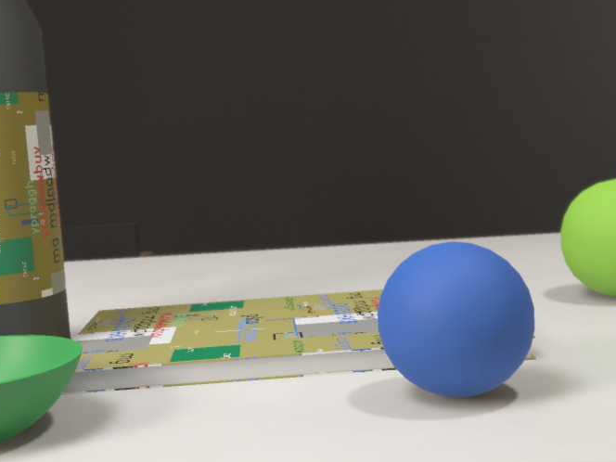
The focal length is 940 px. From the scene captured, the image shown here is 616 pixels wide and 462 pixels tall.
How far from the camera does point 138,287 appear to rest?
0.777 m

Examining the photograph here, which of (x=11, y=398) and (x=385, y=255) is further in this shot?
(x=385, y=255)

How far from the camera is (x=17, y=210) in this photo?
0.487 meters

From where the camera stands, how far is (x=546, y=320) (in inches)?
21.58

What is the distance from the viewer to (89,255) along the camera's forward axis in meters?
2.910

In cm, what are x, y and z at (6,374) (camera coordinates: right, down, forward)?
(-14.1, 6.7, 43.4)

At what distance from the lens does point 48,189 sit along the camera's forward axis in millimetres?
506

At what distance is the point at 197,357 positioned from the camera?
460 millimetres

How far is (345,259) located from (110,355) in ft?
1.347

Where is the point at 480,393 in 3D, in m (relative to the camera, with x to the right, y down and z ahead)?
(0.073, 0.069, 0.399)

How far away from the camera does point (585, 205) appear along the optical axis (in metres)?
0.585

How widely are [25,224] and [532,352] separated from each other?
0.889 ft

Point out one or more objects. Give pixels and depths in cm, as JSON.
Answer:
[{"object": "book", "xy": [231, 342], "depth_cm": 48.9}, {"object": "ball", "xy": [455, 319], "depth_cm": 37.5}]

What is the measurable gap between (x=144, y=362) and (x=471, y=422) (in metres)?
0.169

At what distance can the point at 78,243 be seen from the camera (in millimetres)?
2908

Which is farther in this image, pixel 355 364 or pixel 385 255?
pixel 385 255

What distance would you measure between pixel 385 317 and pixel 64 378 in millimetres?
136

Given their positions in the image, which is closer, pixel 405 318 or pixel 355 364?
pixel 405 318
